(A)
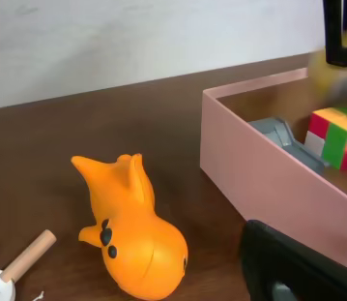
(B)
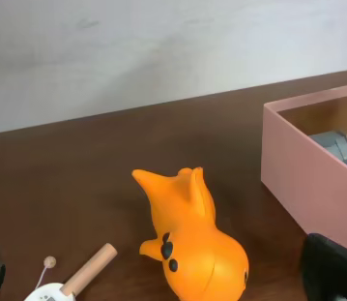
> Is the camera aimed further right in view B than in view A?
no
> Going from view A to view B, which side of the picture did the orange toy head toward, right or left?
right
